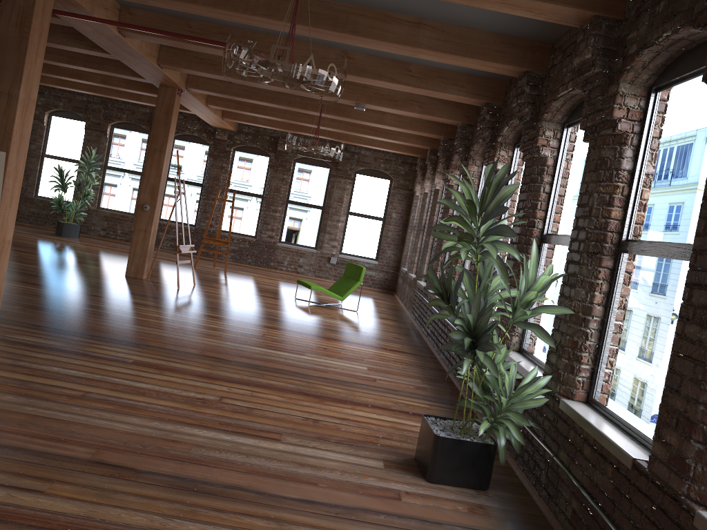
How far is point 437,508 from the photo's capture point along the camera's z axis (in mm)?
3537

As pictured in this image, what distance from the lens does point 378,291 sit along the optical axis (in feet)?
47.5

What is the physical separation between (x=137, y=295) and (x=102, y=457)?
5174 millimetres

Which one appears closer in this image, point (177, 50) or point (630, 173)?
point (630, 173)

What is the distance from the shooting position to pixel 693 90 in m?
3.35

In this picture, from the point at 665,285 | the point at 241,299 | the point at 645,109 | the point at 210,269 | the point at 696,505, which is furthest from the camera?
the point at 210,269

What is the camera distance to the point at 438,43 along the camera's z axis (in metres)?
5.33

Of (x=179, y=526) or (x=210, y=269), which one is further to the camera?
(x=210, y=269)

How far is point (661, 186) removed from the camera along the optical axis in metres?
3.51

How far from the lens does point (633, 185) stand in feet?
12.4

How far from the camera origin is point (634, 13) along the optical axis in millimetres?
3728

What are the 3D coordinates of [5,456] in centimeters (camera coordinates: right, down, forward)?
(-181, 115, 319)

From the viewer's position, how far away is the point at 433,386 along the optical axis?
6389 millimetres

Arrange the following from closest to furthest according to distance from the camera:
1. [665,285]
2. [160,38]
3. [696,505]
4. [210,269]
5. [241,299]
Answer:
[696,505], [665,285], [160,38], [241,299], [210,269]

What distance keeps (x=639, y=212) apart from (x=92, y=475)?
342 cm

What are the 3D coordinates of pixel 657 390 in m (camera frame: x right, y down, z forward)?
(1.55, 0.78, 3.11)

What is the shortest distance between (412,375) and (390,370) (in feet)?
0.81

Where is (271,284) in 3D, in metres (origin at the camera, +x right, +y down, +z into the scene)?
(-1.62, 0.95, 12.09)

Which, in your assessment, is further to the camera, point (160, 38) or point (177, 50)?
point (177, 50)

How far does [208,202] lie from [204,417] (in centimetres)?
1072

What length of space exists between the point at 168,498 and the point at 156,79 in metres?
7.40

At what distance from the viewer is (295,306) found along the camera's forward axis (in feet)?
32.5

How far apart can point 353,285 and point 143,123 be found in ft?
23.6
